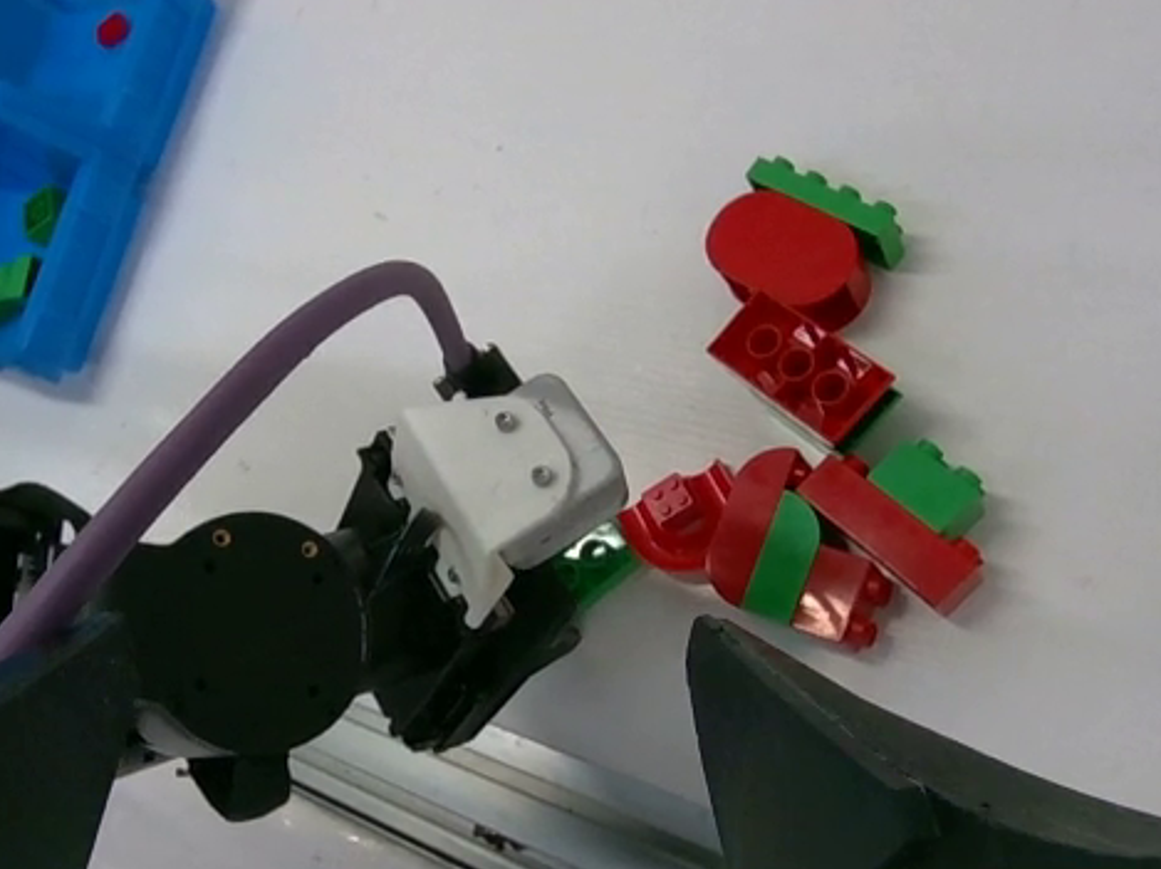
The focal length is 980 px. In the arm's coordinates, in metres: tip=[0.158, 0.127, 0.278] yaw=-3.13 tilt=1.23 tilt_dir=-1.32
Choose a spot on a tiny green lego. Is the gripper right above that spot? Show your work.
Tiny green lego: at (877, 229)
Spot straight below the gripper: (819, 732)
Gap right in the image ~ 0.046 m
Gap up in the image ~ 0.180 m
Image right, in the arm's axes = (cos(yaw), sin(yaw)) = (cos(-3.13), sin(-3.13)) = (-1.000, -0.012)
Image up, in the arm's axes = (-sin(yaw), cos(yaw)) = (0.012, -1.000)
Move = gap right * image right + gap up * image up = 0.046 * (-1.000, -0.012) + 0.180 * (0.012, -1.000) = (-0.044, -0.181) m
Goal = tip + move = (0.158, 0.127) + (-0.044, -0.181) = (0.114, -0.054) m
Length of the move = sqrt((-0.044)**2 + (-0.181)**2) = 0.186 m
Lined up (within 0.02 m)? 0.186 >= 0.02, so no
